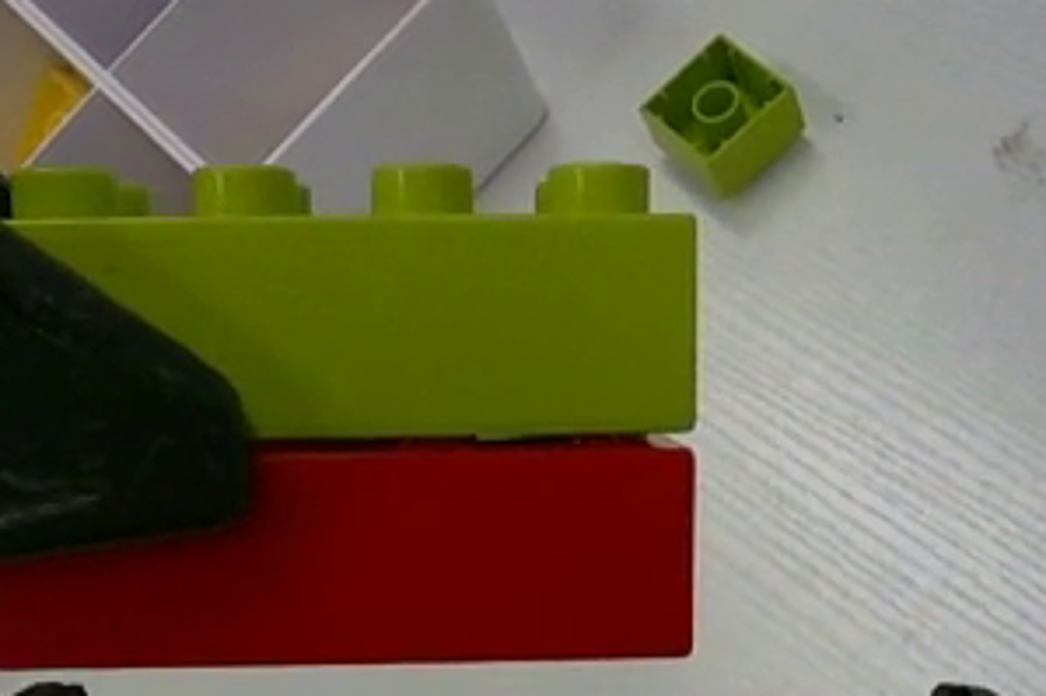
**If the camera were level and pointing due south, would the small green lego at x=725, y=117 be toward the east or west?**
west

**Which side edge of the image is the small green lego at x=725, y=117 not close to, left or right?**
left

